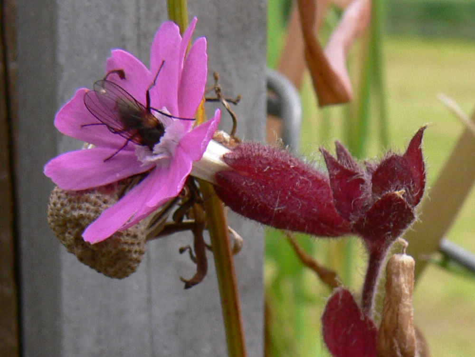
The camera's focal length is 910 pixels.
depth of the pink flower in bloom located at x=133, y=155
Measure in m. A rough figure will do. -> 0.08 m
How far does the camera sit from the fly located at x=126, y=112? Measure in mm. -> 78 mm
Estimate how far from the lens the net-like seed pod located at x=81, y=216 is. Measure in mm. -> 76 mm
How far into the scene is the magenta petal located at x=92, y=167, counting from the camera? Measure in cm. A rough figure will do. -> 8 cm
